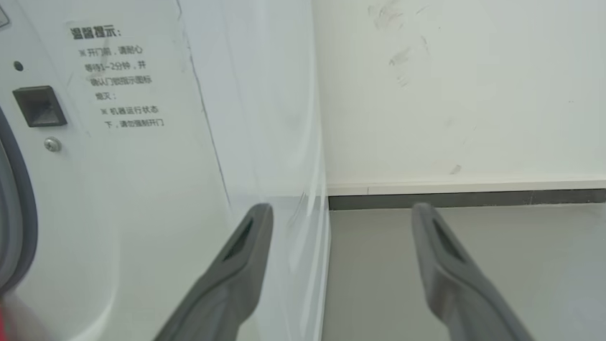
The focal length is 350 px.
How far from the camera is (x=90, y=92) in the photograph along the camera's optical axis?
17.8 cm

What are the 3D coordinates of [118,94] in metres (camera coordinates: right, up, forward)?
(-0.086, 0.035, 0.177)

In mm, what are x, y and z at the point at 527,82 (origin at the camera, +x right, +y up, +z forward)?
(467, 186, 708)

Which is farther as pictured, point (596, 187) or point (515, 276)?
point (596, 187)

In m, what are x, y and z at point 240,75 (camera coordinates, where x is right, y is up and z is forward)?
(-0.039, 0.060, 0.235)

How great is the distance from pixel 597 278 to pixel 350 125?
59.1cm

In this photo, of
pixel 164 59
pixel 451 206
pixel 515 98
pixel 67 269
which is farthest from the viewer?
pixel 451 206

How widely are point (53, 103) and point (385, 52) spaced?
64.8 centimetres

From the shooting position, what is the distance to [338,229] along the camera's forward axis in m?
0.86

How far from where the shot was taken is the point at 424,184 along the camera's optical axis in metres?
0.84

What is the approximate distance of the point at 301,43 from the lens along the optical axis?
50.3 centimetres

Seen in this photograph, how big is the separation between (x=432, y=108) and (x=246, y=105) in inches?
24.44

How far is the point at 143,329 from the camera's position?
26.9 centimetres

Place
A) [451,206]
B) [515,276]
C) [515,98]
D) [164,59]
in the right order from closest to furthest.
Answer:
[164,59], [515,276], [515,98], [451,206]

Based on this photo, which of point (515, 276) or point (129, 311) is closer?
point (129, 311)

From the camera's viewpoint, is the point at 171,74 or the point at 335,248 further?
the point at 335,248

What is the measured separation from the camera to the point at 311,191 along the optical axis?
0.54m

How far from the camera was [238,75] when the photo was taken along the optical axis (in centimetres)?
22.9

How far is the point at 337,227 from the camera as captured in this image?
0.86 meters

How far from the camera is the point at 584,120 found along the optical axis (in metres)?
0.72

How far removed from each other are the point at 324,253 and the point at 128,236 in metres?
0.51

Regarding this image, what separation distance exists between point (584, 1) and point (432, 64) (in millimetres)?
298

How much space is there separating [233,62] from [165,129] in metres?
0.06
